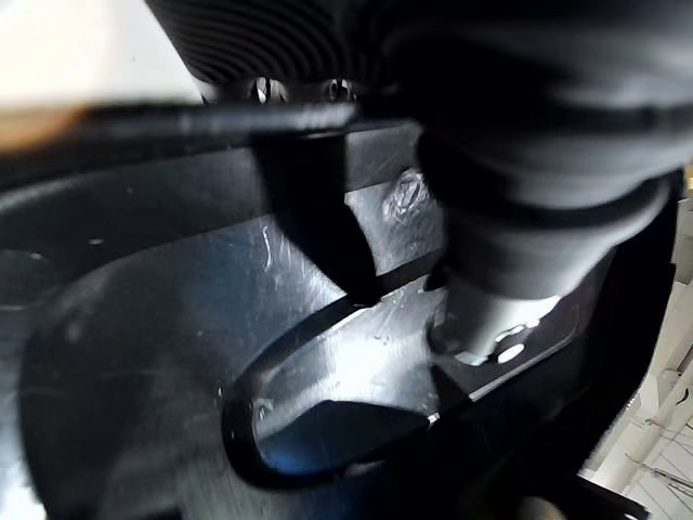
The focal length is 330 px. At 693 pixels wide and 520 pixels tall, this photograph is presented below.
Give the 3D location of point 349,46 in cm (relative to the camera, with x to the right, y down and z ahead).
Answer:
(-0.1, -4.0, 5.9)

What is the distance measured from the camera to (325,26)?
6.7 centimetres

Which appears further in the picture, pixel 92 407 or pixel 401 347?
pixel 401 347

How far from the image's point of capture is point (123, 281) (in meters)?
0.06

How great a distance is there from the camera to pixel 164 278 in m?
0.06

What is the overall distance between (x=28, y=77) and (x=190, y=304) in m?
0.06

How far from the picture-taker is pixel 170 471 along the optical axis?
0.221 ft

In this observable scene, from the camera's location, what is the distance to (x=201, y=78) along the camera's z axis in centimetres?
9.5

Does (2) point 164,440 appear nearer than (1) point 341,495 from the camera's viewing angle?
Yes

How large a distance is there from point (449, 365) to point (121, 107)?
10.1 centimetres

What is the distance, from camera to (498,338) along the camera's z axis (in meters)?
0.09

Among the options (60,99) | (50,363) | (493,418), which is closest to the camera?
(50,363)

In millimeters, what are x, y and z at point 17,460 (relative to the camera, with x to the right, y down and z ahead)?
(-51, 29, 49)

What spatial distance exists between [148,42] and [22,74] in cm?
2.9

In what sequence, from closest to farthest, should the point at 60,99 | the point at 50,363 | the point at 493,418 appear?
1. the point at 50,363
2. the point at 60,99
3. the point at 493,418

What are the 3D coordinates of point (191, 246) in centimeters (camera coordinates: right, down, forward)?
(-3.1, -0.4, 6.2)

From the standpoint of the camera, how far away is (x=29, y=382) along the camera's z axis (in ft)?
0.17

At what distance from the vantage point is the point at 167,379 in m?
0.07

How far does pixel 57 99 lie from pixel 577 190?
0.11 meters

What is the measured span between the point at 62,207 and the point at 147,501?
5.6 cm

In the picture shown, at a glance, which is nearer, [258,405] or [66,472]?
[66,472]

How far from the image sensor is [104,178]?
0.05 meters

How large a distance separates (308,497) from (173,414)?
0.140ft
